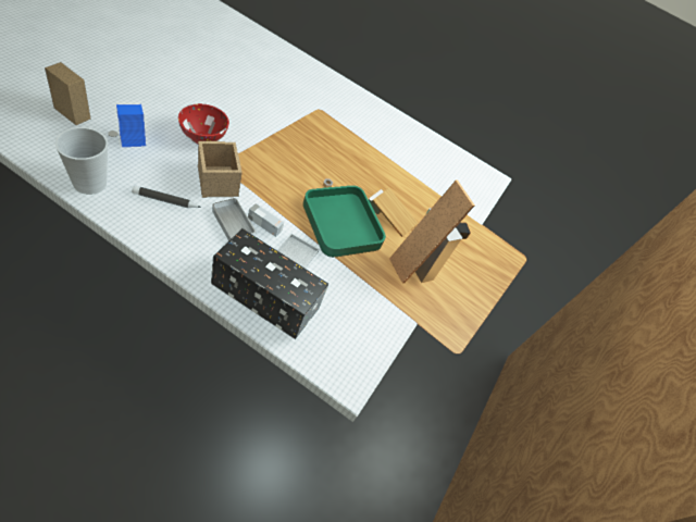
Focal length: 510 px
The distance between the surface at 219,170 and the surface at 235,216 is 0.09 meters.
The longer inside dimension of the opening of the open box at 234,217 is 0.09 meters.
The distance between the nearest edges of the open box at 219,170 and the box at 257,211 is 0.05 meters.
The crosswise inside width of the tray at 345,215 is 0.13 meters.
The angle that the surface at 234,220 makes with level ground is 0 deg.
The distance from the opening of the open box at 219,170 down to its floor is 0.06 meters.
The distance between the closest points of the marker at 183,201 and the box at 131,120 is 0.12 meters.
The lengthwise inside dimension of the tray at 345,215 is 0.15 meters.
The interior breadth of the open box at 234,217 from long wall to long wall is 0.05 meters.
